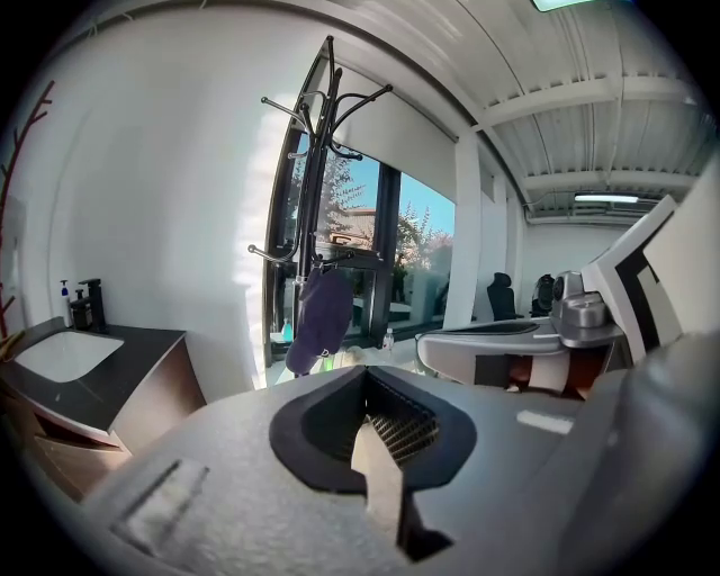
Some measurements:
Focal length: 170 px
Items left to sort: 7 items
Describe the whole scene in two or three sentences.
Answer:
A wide fisheye view shows a white-walled room with a metal ceiling and a dark-framed window looking out on trees and blue sky. A black coat stand with a dark purple item hanging on it stands by the window, and a dark counter with a white sink is on the left. Grey and white machinery fills the foreground and right side, with dark chairs farther back.
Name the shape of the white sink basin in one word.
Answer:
Rectangular
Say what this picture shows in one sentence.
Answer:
A fisheye view of a bright room with a black coat stand in front of a window, a sink counter on the left and grey and white equipment on the right.
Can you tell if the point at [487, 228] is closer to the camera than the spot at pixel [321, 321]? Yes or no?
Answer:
No.
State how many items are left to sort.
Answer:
7 items
